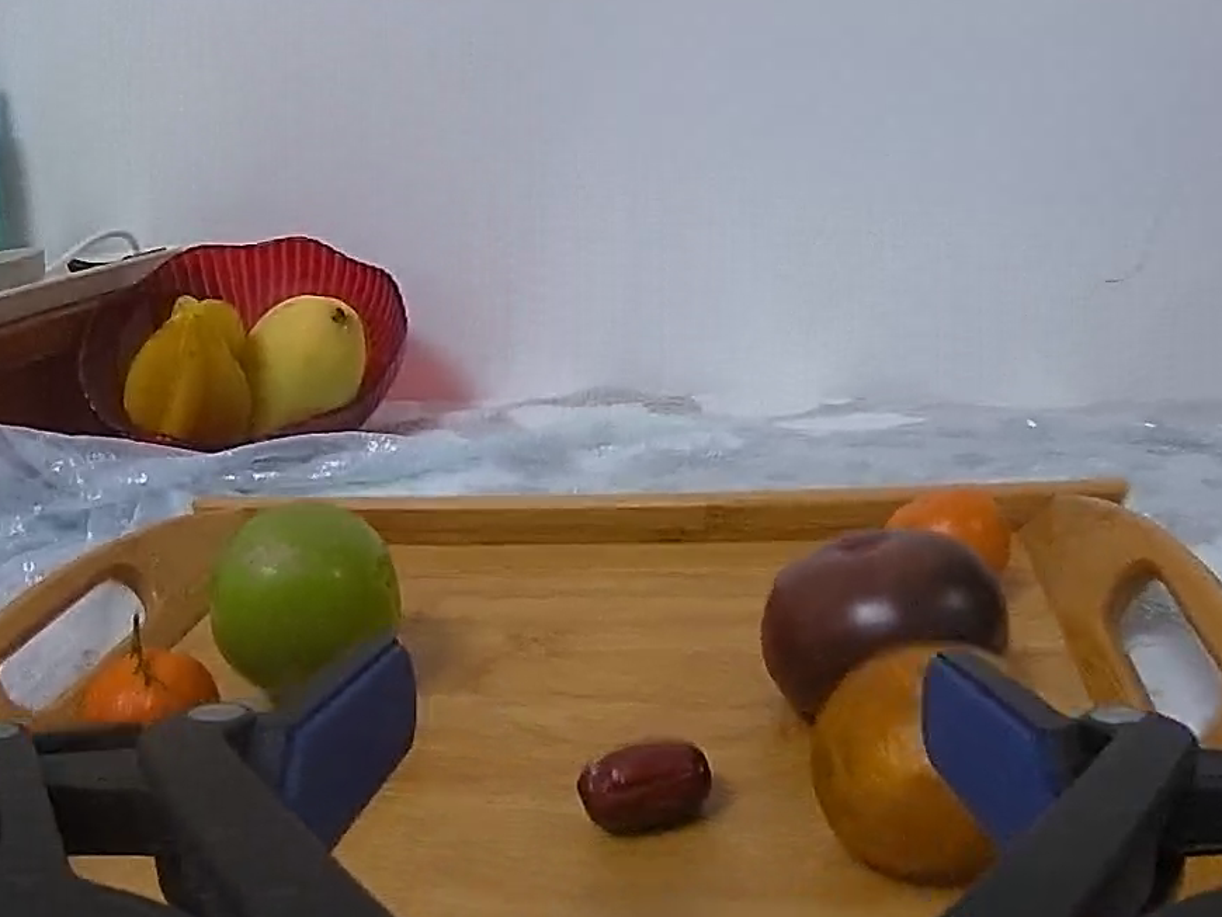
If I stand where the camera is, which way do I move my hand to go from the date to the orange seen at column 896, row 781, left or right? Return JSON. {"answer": "right"}
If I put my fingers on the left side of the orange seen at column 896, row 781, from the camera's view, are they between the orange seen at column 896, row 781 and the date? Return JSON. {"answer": "yes"}
